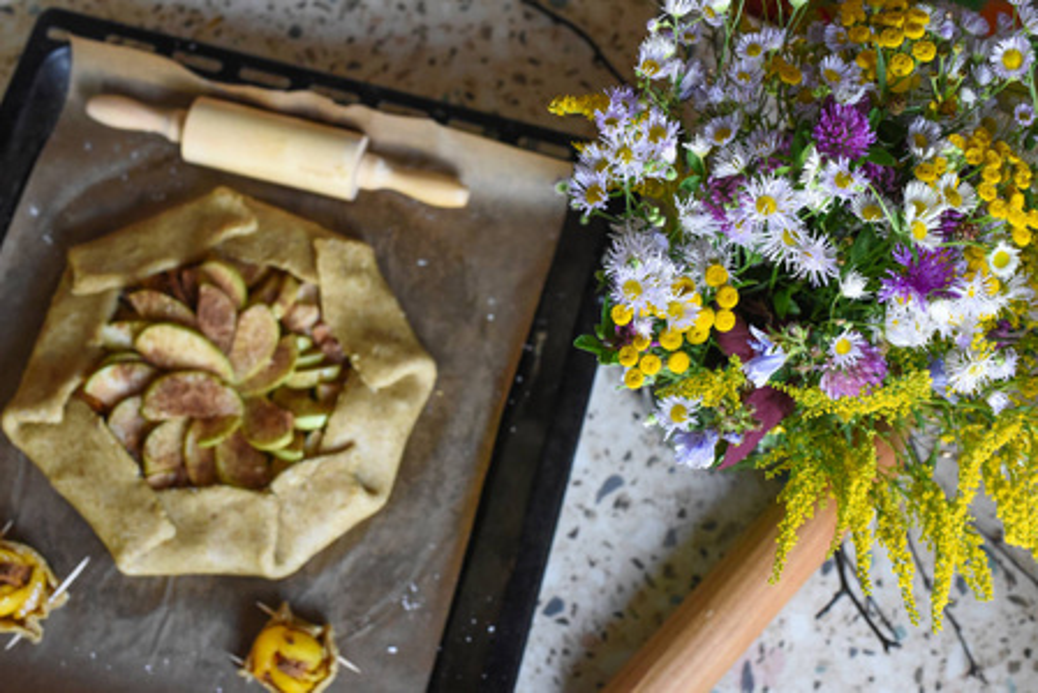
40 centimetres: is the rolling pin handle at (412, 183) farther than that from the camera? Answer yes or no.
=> Yes.
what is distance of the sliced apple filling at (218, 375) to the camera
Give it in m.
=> 0.921 metres.
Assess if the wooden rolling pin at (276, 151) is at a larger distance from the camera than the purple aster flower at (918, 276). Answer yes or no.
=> Yes.
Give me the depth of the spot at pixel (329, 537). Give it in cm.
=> 90.8 centimetres.
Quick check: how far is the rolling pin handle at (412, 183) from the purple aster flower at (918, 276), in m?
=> 0.371 metres.
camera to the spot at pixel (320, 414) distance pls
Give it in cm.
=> 91.7 centimetres.
